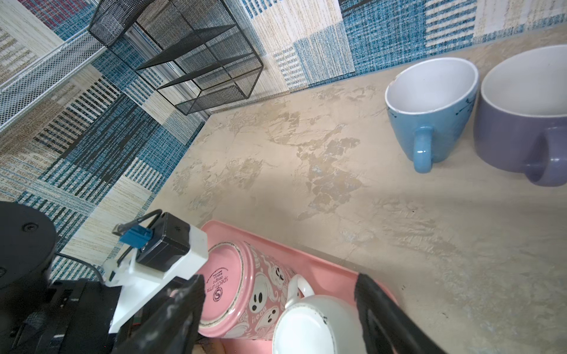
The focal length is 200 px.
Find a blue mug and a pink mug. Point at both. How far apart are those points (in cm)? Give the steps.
Blue mug: at (430, 95), depth ~ 25.2 cm
Pink mug: at (247, 279), depth ~ 18.9 cm
Difference across the image ~ 29.0 cm
Depth difference = 25.2 - 18.9 = 6.3 cm
Distance = sqrt(difference across the image**2 + depth difference**2) = sqrt(29.0**2 + 6.3**2) = 29.7 cm
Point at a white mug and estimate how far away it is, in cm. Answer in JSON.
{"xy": [317, 326], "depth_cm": 14.8}
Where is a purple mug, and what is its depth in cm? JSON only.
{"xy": [508, 124], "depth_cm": 18.3}
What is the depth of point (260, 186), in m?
0.427
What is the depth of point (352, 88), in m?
0.442
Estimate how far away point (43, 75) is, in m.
0.495
